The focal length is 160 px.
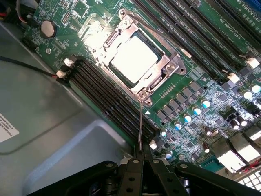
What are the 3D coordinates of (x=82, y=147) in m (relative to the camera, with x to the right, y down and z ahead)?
(-0.052, 0.051, 0.174)

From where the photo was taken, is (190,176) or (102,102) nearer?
(190,176)

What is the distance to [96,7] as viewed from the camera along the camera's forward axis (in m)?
0.187

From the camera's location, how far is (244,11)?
152mm

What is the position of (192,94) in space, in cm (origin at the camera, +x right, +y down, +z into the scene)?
(7.2, -0.6, 18.4)

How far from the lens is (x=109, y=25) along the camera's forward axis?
0.619 feet

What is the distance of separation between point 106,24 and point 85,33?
0.099ft

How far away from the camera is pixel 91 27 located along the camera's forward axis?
0.638ft

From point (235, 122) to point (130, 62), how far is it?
13.5cm

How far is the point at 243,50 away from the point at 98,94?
0.169 metres

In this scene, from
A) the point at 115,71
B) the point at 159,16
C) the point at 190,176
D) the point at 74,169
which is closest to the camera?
the point at 190,176

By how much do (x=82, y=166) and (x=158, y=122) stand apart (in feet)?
0.337

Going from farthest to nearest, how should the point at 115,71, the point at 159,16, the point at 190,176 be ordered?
the point at 115,71 → the point at 159,16 → the point at 190,176

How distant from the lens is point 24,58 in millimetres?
205

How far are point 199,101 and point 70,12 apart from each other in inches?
7.42

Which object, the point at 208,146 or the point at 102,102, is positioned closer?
the point at 208,146

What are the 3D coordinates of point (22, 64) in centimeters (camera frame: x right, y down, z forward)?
(-12.9, -4.3, 19.1)

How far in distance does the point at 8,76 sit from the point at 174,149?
0.694 ft

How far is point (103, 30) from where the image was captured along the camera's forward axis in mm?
192

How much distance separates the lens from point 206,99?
0.179 metres

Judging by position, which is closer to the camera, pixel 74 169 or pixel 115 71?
pixel 74 169

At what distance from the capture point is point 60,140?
0.157 m

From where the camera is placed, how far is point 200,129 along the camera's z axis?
193 mm
